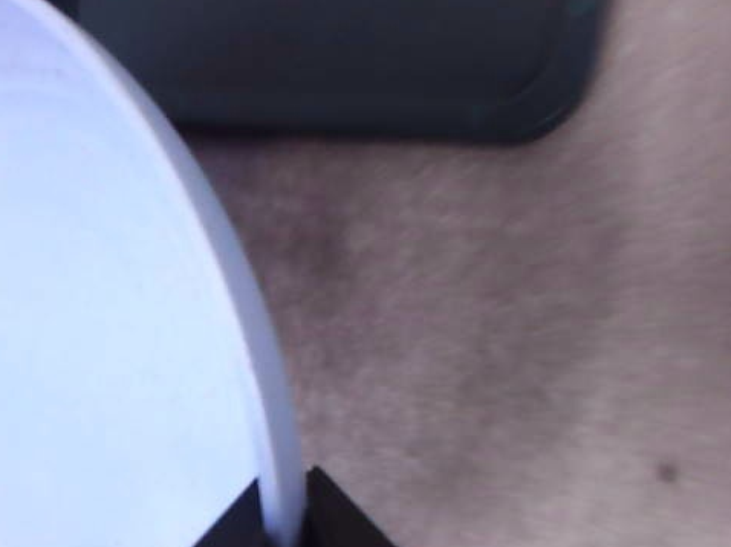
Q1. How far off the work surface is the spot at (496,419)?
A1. Its height is 0.0 inches.

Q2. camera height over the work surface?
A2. It's 8.7 inches up.

